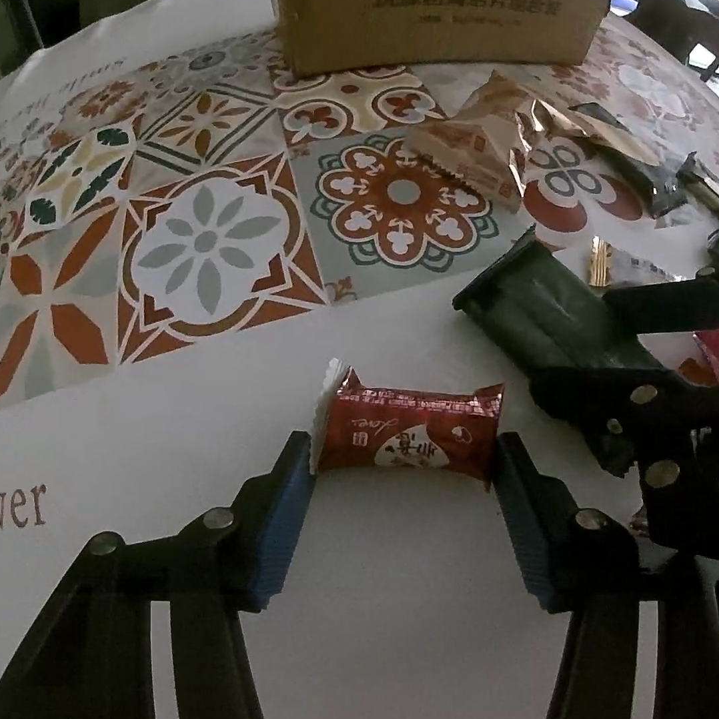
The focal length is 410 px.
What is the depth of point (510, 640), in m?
0.10
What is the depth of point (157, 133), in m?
0.19
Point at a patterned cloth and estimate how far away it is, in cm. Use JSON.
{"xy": [206, 192], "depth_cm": 17.1}
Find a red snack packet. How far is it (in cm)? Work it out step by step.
Location: (369, 427)
Endpoints: (316, 415), (494, 440)
Apparent size = sqrt((494 - 316)^2 + (440 - 415)^2) = 180 px
Physical size: about 5.2 cm
Depth = focal length * physical size / apparent size = 410 * 5.2 / 180 = 11.8 cm
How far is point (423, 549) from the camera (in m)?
0.11
